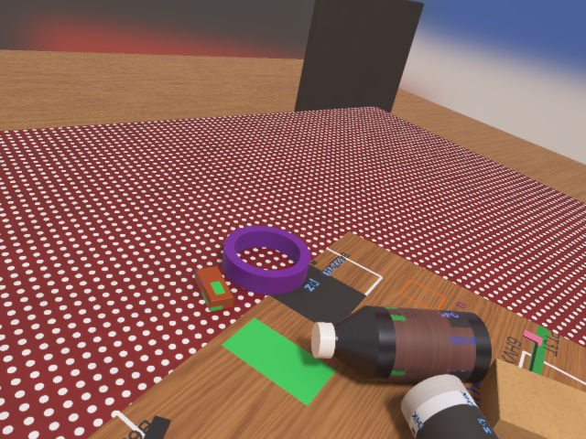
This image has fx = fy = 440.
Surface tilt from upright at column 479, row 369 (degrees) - 10 degrees
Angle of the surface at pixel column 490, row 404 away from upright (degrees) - 0 degrees
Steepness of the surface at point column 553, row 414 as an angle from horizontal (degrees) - 0 degrees
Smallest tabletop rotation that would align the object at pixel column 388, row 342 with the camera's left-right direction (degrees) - 7 degrees
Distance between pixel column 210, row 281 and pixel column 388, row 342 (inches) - 7.5 inches
